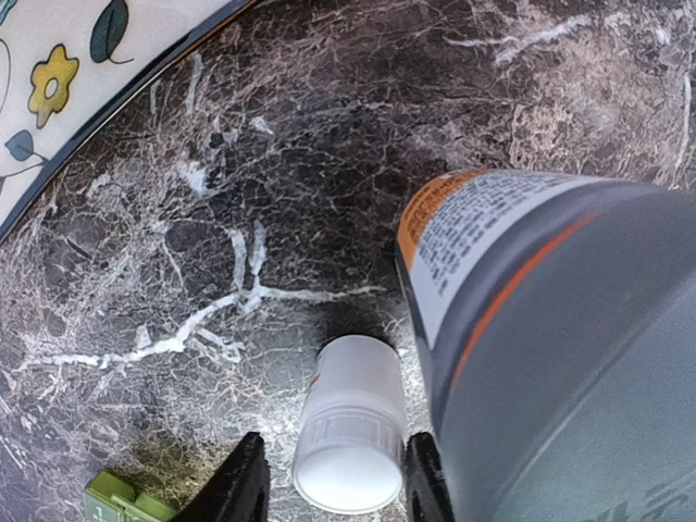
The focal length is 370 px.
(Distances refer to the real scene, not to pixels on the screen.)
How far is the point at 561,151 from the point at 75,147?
0.174m

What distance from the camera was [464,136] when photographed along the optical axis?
114 millimetres

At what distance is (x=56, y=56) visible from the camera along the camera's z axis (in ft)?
0.350

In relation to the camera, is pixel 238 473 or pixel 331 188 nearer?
pixel 238 473

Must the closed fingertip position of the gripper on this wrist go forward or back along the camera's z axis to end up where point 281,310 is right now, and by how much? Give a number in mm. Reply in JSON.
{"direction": "forward", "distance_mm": 42}

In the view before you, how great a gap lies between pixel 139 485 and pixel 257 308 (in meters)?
0.153

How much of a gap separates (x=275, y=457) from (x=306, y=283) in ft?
0.289

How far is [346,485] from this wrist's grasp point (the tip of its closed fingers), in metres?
0.012

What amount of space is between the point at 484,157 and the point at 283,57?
7.6 cm

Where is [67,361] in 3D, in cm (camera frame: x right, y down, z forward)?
(-14.1, 5.2, 15.6)

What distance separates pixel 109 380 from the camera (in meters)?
0.155

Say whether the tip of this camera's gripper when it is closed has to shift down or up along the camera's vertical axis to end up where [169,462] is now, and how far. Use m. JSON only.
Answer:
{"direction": "down", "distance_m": 0.055}

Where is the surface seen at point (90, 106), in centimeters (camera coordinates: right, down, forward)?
(-8.9, -5.6, 10.6)

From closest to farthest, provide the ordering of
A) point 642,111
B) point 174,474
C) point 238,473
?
point 238,473 → point 642,111 → point 174,474

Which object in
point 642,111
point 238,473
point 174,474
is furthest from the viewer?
point 174,474

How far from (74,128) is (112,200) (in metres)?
0.034

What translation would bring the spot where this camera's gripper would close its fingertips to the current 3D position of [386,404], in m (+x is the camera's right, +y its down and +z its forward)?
(0.013, -0.013, 0.003)

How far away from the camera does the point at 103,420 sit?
16.4cm

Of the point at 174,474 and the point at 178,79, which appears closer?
the point at 178,79

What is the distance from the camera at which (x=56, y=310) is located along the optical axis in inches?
5.84

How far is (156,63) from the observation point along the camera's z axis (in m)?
0.100

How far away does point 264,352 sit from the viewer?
141mm

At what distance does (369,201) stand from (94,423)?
0.190 m

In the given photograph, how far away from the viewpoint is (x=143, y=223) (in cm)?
13.2

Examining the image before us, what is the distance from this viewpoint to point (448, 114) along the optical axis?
0.113m

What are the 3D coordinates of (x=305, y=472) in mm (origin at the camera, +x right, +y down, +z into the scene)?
(-8, 53, 83)

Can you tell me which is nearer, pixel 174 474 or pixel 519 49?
pixel 519 49
